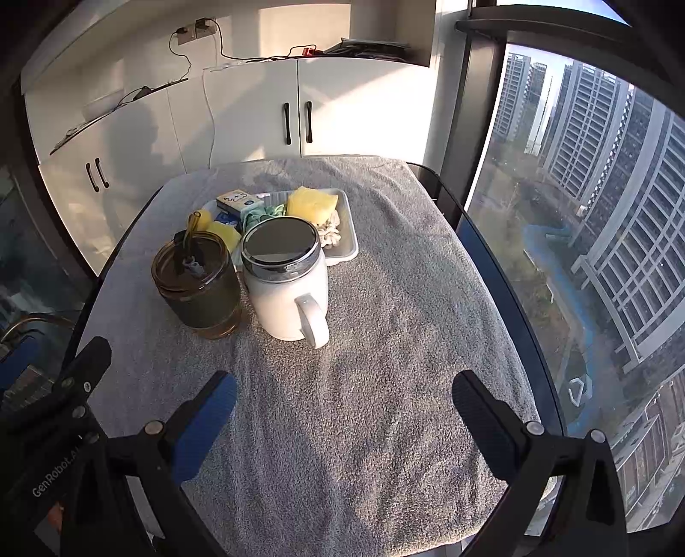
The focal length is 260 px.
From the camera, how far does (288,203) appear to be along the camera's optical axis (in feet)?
1.231

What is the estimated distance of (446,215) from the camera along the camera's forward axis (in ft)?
1.694

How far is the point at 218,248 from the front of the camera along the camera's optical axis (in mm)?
249

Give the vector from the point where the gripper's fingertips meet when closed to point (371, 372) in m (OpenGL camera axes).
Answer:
(0.029, -0.046, -0.150)

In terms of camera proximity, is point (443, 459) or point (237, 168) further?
point (237, 168)

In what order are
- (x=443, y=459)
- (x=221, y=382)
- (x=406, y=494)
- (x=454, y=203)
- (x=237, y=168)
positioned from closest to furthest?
(x=221, y=382)
(x=406, y=494)
(x=443, y=459)
(x=454, y=203)
(x=237, y=168)

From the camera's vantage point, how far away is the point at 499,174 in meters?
0.706

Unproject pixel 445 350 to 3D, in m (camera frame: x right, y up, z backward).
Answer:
(0.123, -0.064, -0.297)

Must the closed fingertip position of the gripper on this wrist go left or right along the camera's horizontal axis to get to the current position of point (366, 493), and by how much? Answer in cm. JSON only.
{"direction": "right", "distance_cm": 2.1}

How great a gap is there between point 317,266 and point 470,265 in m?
0.276

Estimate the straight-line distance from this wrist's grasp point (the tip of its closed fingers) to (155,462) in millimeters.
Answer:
98

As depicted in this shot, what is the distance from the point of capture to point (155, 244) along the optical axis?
407 millimetres

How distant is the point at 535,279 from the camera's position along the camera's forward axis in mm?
654

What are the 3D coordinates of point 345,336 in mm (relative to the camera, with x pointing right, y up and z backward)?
(2, -45, -305)

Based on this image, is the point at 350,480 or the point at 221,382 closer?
the point at 221,382

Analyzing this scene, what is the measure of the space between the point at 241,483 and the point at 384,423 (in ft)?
0.523

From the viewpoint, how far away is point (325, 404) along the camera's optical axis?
0.255 metres

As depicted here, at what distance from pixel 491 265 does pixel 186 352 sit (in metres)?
0.490

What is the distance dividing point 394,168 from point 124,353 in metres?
0.684

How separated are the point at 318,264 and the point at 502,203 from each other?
31.98 inches

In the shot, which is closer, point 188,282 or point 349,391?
point 188,282

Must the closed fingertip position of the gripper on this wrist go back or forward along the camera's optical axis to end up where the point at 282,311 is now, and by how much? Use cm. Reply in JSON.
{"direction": "forward", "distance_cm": 12.2}

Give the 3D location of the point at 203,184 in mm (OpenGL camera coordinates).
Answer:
(-351, 282, -548)

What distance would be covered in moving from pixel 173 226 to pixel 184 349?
11.89 inches

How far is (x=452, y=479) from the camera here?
203 mm

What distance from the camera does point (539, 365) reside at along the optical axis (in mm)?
286

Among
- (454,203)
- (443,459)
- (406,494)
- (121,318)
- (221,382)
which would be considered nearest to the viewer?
(221,382)
